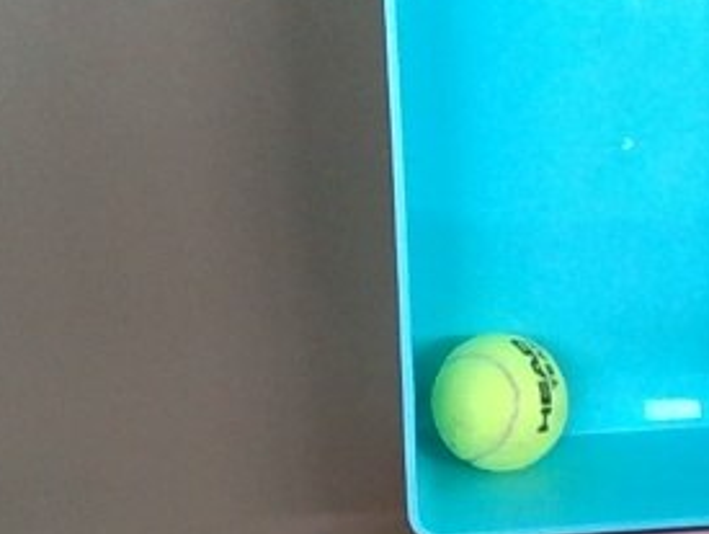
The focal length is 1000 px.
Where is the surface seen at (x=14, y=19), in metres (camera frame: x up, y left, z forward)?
(0.120, 0.165, 0.486)

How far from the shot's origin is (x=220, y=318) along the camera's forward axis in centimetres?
51.2

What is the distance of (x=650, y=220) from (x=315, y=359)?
0.609 ft

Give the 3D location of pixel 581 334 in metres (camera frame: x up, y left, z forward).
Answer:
(-0.035, -0.118, 0.517)

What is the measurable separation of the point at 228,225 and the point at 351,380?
0.335ft

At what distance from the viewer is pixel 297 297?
0.511 metres

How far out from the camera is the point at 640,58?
1.624 feet

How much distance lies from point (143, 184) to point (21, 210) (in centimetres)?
6.2

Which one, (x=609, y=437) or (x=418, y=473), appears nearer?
(x=418, y=473)

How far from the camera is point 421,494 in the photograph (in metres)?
0.453

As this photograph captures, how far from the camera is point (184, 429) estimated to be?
1.710 feet

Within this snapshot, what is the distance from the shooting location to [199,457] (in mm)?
524

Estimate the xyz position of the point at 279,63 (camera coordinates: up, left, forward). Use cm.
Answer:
(9.9, 3.7, 49.2)

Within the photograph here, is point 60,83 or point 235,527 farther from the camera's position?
point 235,527

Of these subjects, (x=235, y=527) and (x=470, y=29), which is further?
(x=235, y=527)

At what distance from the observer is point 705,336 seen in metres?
0.518

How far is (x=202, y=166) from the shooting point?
19.66 inches

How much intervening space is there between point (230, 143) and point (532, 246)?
161 millimetres

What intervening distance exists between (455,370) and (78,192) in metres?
0.206

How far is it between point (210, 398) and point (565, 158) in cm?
22.0

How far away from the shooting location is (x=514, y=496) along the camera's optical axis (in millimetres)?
461
